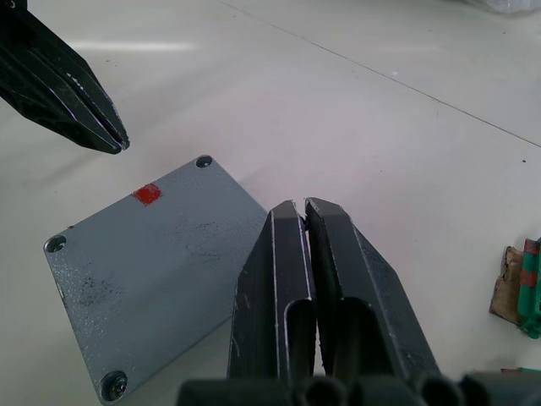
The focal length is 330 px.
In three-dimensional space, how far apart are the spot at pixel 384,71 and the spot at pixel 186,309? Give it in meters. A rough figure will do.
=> Approximately 0.26 m.
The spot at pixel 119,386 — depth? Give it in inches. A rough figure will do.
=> I'd say 4 in.
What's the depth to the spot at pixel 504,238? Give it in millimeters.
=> Its depth is about 167 mm.
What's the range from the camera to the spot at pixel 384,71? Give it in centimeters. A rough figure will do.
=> 28 cm.
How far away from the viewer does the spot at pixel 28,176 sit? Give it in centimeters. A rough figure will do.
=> It's 23 cm away.
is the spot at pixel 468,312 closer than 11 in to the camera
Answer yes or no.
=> yes
